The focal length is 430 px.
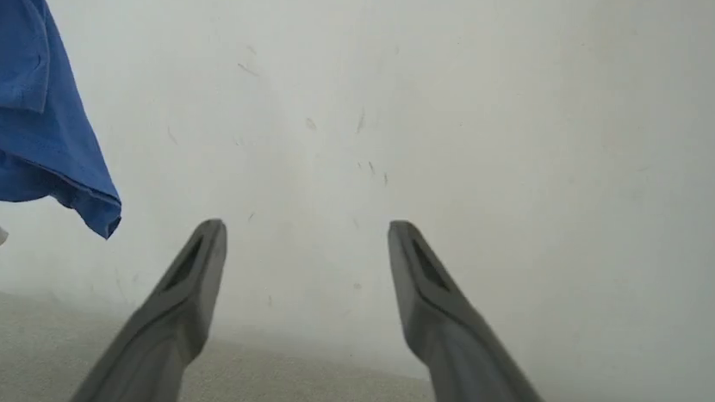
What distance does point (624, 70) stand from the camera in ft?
1.415

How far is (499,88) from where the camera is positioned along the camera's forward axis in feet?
1.516

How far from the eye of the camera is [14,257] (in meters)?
0.707

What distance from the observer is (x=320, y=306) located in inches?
23.04

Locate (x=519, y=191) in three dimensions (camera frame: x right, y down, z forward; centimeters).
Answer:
(17.3, -1.1, 48.7)

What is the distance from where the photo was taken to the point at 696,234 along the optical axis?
0.457m

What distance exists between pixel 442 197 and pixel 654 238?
21.3 cm

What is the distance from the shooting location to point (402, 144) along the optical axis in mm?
501

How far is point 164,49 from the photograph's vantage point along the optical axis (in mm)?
535

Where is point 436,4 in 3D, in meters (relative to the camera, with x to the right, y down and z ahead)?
(0.083, -0.209, 0.453)

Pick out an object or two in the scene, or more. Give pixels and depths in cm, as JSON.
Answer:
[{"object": "white wall", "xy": [493, 43], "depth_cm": 45.2}]

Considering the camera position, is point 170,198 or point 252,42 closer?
point 252,42

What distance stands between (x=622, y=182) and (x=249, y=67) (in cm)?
43.3

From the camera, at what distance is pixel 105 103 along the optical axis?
0.577m

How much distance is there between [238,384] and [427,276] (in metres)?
0.382

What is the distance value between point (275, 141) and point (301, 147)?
0.036 metres

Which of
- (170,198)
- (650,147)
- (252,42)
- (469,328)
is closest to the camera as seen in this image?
(469,328)

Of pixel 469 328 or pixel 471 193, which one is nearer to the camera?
pixel 469 328
